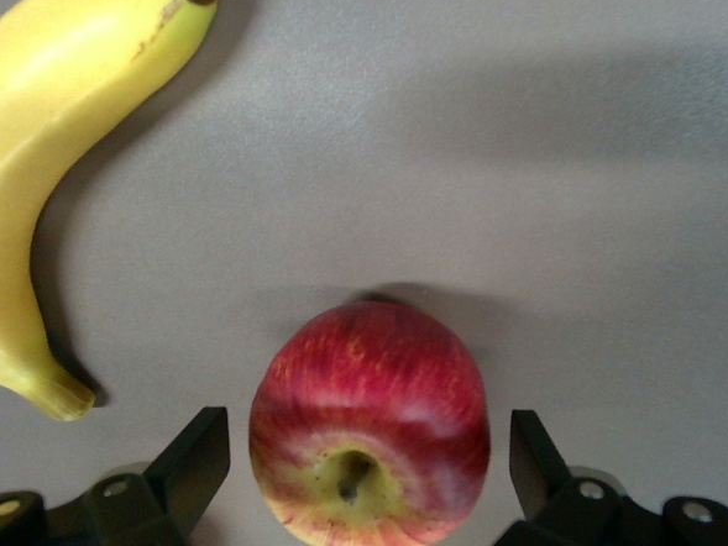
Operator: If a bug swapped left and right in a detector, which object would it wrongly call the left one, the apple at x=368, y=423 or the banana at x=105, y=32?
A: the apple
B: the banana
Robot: A
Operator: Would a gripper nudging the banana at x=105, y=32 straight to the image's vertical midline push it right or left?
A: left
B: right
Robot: B
